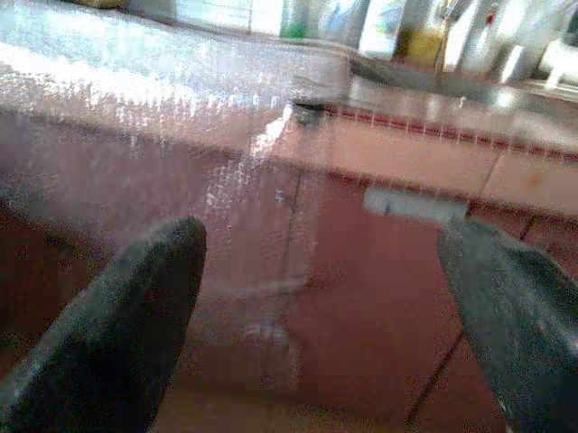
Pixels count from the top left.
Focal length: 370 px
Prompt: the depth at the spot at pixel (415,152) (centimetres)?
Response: 40.7 centimetres.

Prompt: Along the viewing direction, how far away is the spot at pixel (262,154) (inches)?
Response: 16.8 inches.

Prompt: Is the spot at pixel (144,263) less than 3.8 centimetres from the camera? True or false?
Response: False.

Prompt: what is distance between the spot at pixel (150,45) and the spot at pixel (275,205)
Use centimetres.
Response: 26.1 centimetres.

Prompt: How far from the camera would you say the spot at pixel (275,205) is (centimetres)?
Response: 47.0 centimetres.

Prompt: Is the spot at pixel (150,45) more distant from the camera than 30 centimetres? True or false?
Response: True.

